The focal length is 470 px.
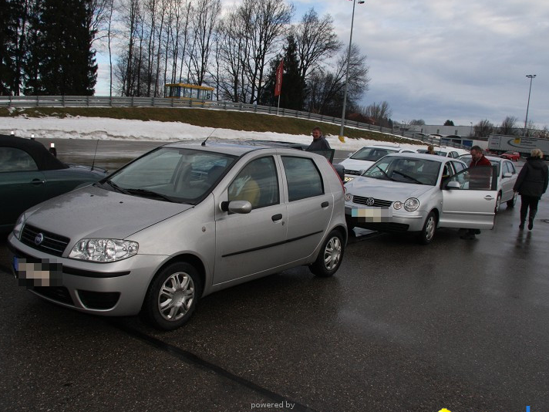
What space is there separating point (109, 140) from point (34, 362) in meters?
27.5

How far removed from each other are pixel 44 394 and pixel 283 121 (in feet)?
166

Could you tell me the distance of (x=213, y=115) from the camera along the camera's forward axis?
45.7 metres

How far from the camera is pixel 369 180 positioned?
923 cm

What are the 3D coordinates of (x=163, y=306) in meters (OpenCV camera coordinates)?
(-0.93, 0.84, 3.89)

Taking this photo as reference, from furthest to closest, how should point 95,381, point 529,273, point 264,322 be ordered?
point 529,273 → point 264,322 → point 95,381

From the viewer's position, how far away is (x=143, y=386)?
10.3ft

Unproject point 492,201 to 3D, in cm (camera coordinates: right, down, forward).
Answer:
(406, -8, 882)

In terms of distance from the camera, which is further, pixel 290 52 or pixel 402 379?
pixel 290 52

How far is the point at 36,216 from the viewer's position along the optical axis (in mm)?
4053

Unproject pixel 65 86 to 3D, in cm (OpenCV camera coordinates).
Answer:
(-2182, -1254, 4860)

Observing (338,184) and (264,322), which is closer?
(264,322)

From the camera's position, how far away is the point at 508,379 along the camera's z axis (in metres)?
3.67

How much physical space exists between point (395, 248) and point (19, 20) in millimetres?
52119

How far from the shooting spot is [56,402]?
289cm

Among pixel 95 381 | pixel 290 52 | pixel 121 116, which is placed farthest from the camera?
pixel 290 52

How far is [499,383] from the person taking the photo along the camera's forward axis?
3588 millimetres

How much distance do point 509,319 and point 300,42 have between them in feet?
241

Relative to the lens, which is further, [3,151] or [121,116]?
[121,116]

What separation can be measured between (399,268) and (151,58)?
63.7 metres

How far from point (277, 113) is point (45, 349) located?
174 ft

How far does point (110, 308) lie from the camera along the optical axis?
3.61m

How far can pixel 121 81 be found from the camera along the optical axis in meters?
65.1
